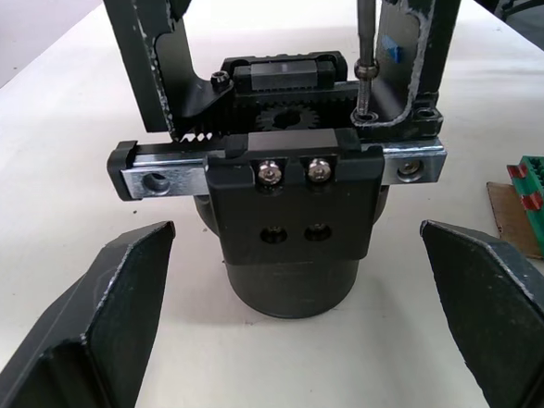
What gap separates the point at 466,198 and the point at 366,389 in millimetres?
96

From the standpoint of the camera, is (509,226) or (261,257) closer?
(261,257)

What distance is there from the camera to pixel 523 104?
20.6cm

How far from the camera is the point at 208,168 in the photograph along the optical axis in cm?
7.2

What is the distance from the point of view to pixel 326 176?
7.2 cm

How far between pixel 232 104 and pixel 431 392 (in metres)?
0.098

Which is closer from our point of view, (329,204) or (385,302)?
(329,204)

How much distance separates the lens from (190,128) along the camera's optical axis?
8.8 centimetres

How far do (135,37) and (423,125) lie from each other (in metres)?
0.061

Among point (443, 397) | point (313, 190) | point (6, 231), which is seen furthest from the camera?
point (6, 231)

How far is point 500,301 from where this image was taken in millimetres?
68

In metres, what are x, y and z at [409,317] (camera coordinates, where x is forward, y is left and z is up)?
(0.115, -0.044, -0.037)

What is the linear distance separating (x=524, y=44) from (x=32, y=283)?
1.133 ft

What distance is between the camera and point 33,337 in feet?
0.181

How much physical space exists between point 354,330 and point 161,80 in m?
0.091

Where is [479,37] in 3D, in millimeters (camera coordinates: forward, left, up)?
(285, -165, 133)

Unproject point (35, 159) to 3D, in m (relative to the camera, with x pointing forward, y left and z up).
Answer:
(0.204, 0.137, 0.026)

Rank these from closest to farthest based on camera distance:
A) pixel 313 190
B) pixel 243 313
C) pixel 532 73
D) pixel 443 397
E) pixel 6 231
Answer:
pixel 313 190
pixel 443 397
pixel 243 313
pixel 6 231
pixel 532 73

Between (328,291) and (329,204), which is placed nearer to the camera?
(329,204)

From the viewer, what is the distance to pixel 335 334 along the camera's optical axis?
11.4 centimetres

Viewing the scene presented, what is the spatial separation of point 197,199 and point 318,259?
35mm

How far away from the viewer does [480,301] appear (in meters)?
0.074

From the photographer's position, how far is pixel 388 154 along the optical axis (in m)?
0.080
